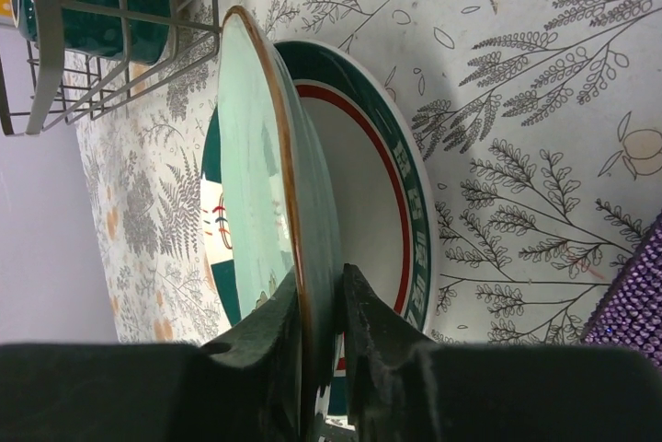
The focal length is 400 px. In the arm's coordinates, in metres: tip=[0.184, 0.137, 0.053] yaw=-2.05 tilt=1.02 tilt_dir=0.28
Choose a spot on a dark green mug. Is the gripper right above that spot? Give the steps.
Dark green mug: pixel (93, 29)
Spot straight below the gripper: (395, 254)
Error right in the picture ≈ -0.211 m
Error up in the picture ≈ 0.125 m
Picture right, in the arm's axes = (cos(yaw), sin(yaw)) = (cos(-2.05), sin(-2.05)) = (-0.461, -0.887)
Picture up, in the arm's axes = (-sin(yaw), cos(yaw)) = (0.887, -0.461)
Move = error right × picture right + error up × picture up = -0.211 × (-0.461, -0.887) + 0.125 × (0.887, -0.461) = (0.208, 0.130) m
Goal = tip + move = (0.184, 0.137) + (0.208, 0.130) = (0.392, 0.267) m
Distance to move = √(0.208² + 0.130²) = 0.245 m
Lined up (within 0.02 m)? 0.245 ≥ 0.02, so no
